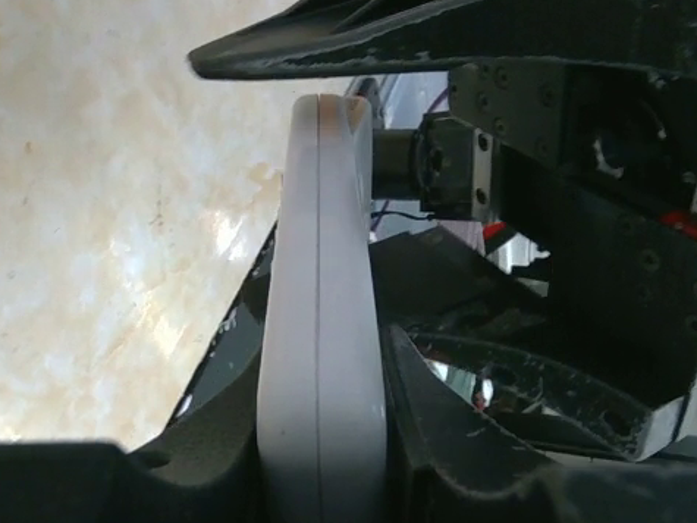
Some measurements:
Q1. Camera distance of pixel x=60, y=49?
[1] 49.8 centimetres
[2] 25.1 centimetres
A1. [2] 25.1 centimetres

Q2. Estimate depth: pixel x=319, y=320.
[1] 5.6 centimetres
[2] 25.6 centimetres
[3] 15.5 centimetres
[4] 9.3 centimetres
A2. [4] 9.3 centimetres

Q3. What's the range from the camera to pixel x=308, y=494?
[1] 14.5 centimetres
[2] 8.1 centimetres
[3] 25.9 centimetres
A3. [2] 8.1 centimetres

